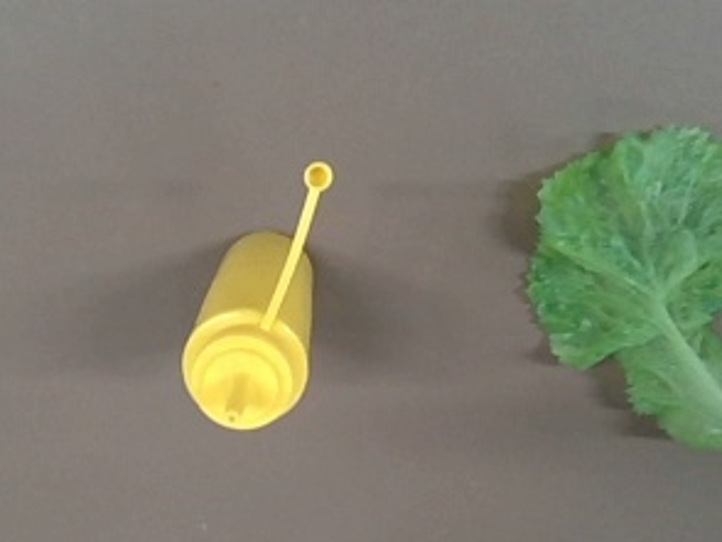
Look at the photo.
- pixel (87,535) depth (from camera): 523 millimeters
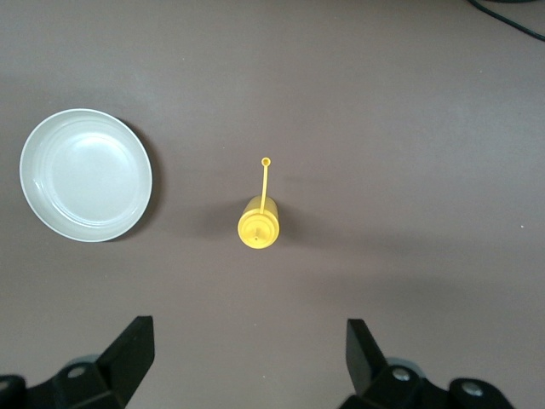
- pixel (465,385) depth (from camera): 97 millimeters
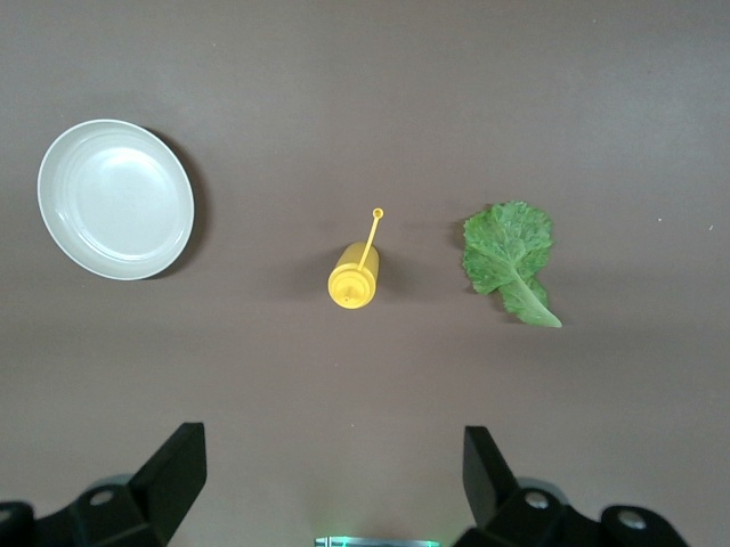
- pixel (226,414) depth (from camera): 638 millimeters
